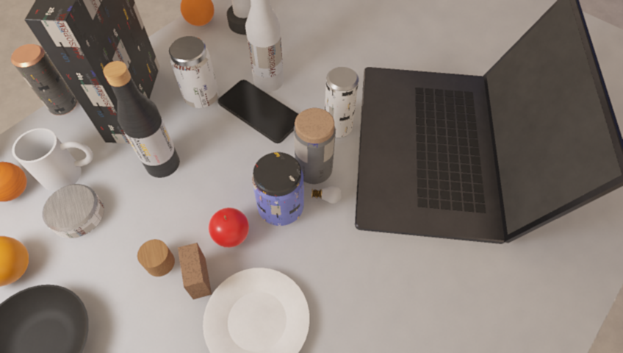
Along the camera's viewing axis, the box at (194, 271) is sixty-three centimetres out.
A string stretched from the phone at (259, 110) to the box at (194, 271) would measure thirty-four centimetres.
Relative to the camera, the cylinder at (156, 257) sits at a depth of sixty-six centimetres.
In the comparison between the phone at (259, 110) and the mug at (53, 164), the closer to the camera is the mug.
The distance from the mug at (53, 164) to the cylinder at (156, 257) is twenty-three centimetres.
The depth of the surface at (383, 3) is one hundred three centimetres.
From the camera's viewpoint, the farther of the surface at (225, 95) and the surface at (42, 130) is the surface at (225, 95).
